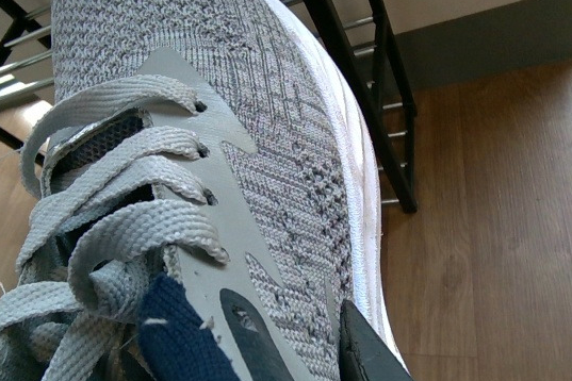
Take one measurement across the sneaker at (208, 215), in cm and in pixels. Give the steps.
Real span ~ 6.9 cm
Edges: (32, 213), (347, 217)
Span in the image = sqrt((347 - 32)**2 + (217 - 213)**2) = 315 px
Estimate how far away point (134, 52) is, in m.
0.12
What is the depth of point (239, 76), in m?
0.11
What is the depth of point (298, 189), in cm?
9.7
